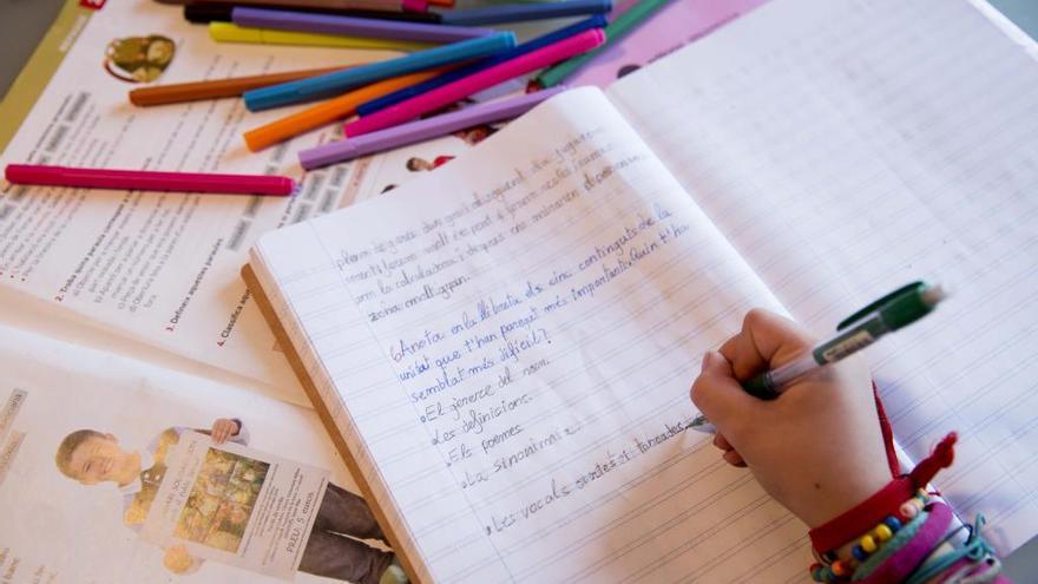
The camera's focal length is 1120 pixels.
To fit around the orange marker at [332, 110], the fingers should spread 11 mm.
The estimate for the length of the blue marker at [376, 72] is 143 mm.
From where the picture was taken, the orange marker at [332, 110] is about 578 mm away.
